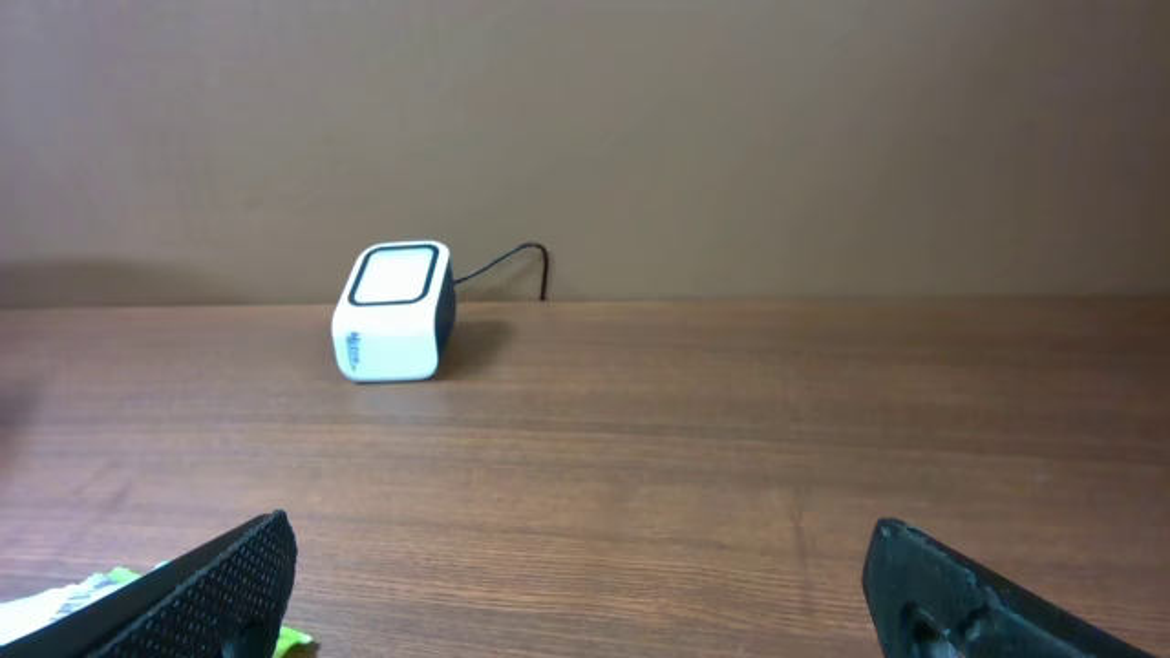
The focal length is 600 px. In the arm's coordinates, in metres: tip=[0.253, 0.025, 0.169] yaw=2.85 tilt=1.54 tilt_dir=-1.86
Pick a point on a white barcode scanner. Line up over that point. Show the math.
White barcode scanner: pixel (395, 307)
Spot straight below the gripper: below the picture
Offset right in the picture ≈ -0.165 m
Offset up in the picture ≈ 0.375 m
Picture right, in the arm's axes = (cos(yaw), sin(yaw)) = (cos(2.85), sin(2.85)) = (-0.958, 0.287)
Picture up, in the arm's axes = (-sin(yaw), cos(yaw)) = (-0.287, -0.958)
Move = offset right × picture right + offset up × picture up = -0.165 × (-0.958, 0.287) + 0.375 × (-0.287, -0.958) = (0.050, -0.407) m
Target = tip + move = (0.253, 0.025) + (0.050, -0.407) = (0.303, -0.382) m
Distance to move = √(0.050² + (-0.407)²) = 0.410 m
Lined up to begin with (within 0.02 m)? 0.410 ≥ 0.02, so no
